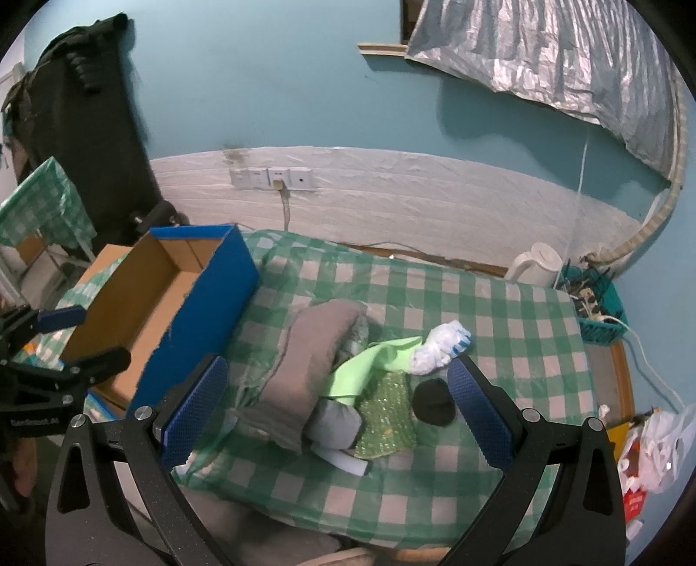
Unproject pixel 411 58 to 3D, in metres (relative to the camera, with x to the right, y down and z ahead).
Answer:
(0.161, -0.483, 0.413)

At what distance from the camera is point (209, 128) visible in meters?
0.77

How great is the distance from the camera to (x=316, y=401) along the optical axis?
0.858 ft

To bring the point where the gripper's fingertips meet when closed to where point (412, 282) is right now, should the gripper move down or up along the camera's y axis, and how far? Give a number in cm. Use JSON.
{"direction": "up", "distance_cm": 3.6}

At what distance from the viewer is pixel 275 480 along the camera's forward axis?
237mm

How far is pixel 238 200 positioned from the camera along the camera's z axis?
39.42 inches

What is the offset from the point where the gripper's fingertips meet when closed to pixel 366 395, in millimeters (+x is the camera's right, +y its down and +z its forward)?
(36, 104, 181)

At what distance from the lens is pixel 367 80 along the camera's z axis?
1.850 ft

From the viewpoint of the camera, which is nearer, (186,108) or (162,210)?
(186,108)

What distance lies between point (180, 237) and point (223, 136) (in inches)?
23.58

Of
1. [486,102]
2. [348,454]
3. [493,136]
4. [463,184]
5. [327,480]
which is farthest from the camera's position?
[463,184]

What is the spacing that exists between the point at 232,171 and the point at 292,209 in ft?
0.93

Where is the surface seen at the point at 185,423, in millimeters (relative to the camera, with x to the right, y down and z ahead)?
(-49, 46, 68)

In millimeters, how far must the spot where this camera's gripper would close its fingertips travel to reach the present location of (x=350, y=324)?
191

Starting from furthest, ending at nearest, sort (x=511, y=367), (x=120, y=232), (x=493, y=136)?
(x=120, y=232) → (x=493, y=136) → (x=511, y=367)

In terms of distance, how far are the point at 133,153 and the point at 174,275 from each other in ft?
2.86

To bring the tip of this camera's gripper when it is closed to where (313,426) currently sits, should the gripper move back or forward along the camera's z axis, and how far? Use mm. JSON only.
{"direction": "forward", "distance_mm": 131}

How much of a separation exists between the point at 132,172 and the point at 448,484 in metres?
1.42

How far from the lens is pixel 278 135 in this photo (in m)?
0.75

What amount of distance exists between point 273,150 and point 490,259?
33.46 inches

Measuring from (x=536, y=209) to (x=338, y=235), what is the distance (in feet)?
2.36

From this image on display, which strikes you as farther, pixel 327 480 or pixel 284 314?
pixel 284 314

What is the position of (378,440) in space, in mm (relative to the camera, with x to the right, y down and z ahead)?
(49, 185, 273)

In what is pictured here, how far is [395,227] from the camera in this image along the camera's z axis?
35.61 inches

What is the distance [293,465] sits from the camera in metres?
0.25

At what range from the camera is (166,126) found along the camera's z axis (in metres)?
0.79

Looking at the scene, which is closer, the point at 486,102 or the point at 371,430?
the point at 371,430
